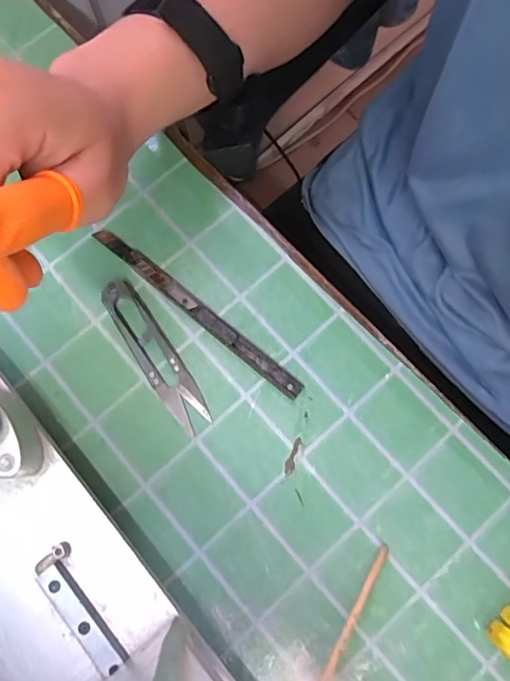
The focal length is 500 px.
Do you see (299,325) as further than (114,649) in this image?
Yes

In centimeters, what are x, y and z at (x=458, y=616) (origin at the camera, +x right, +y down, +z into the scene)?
(10.9, 14.8, 26.6)

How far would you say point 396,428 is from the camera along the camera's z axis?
287 millimetres

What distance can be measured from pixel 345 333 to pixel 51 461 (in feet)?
0.600

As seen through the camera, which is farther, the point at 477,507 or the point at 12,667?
the point at 477,507

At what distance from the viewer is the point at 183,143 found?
0.329 metres

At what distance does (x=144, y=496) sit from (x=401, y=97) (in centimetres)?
37.8

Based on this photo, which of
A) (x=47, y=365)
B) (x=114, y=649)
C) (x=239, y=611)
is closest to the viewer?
(x=114, y=649)

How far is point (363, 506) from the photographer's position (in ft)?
0.917

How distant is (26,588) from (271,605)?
128mm

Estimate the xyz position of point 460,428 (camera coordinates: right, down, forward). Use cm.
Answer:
(12.0, 5.1, 28.9)

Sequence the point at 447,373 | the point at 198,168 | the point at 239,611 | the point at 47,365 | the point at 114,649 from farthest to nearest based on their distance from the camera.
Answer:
the point at 447,373 → the point at 198,168 → the point at 47,365 → the point at 239,611 → the point at 114,649

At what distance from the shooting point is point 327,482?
0.921ft

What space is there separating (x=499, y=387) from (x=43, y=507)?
0.324 m

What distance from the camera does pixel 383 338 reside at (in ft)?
0.993

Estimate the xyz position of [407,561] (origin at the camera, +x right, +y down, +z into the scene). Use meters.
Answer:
(0.083, 0.120, 0.271)

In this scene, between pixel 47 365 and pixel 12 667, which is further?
pixel 47 365

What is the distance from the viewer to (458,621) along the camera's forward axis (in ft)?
0.869

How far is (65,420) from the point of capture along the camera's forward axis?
29.3 centimetres

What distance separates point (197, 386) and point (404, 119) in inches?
11.17

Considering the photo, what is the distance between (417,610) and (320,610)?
2.05 inches

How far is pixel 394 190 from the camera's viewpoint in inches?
15.54

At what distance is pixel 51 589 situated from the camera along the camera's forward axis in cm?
24.6
